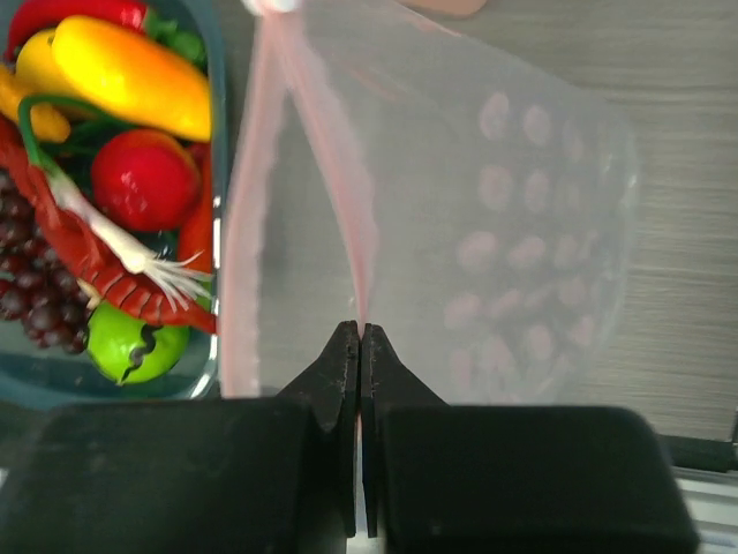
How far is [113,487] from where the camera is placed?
1.22 inches

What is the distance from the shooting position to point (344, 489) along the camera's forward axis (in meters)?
0.068

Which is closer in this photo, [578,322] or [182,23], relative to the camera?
[182,23]

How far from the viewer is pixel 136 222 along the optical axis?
32.3 centimetres

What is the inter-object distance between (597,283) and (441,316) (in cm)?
13.7

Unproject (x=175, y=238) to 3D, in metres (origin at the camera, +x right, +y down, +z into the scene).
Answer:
(-0.162, -0.032, 0.374)

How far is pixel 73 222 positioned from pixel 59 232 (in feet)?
0.052

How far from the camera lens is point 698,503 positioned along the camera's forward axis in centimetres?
41.8

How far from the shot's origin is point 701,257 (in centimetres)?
37.3

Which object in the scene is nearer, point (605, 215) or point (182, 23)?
point (182, 23)

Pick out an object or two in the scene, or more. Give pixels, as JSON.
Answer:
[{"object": "zipper", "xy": [353, 208]}]

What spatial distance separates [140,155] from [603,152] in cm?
35.6

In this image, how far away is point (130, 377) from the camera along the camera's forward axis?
0.375 m

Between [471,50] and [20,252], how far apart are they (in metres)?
0.415

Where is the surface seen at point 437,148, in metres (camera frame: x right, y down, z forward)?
(0.056, -0.107, 0.377)

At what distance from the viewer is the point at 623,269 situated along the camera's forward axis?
383 mm

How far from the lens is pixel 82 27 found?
0.300 m

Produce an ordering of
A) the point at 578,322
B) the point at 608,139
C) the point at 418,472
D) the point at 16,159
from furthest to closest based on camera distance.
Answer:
the point at 578,322 > the point at 608,139 > the point at 16,159 > the point at 418,472
